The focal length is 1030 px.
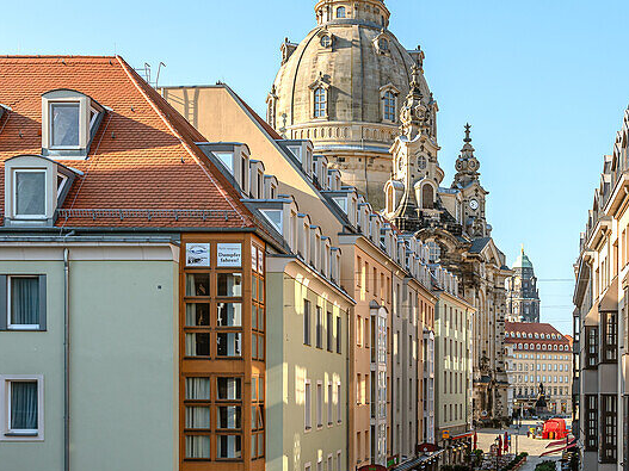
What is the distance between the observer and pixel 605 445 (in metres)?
31.8

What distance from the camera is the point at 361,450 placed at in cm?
4328

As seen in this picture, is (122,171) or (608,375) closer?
(122,171)

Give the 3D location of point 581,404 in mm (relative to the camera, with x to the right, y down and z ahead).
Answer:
(10723, 6809, 40588)

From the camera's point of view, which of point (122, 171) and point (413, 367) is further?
point (413, 367)

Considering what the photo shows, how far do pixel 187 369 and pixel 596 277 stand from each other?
84.8ft

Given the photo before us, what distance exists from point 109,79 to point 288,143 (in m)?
9.67

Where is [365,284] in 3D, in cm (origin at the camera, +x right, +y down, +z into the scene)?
(224, 213, 4495)

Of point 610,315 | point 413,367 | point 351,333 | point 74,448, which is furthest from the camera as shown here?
point 413,367

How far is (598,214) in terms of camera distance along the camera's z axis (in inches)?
1781

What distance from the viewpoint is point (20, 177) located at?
25743 mm

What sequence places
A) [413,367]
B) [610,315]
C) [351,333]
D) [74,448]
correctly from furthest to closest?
[413,367] > [351,333] > [610,315] > [74,448]

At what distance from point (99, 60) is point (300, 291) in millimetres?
8959

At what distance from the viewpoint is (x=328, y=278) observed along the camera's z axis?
35933mm

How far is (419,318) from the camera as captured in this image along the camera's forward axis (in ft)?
216

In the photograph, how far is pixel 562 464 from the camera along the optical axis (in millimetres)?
73130

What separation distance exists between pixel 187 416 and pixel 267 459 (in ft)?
10.2

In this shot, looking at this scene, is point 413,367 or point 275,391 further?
point 413,367

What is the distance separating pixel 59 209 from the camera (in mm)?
25550

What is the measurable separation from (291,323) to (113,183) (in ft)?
20.5

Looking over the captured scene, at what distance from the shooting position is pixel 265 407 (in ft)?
88.4

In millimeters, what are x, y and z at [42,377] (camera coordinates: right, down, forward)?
(-6336, 3338, 24853)

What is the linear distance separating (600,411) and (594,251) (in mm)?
14750
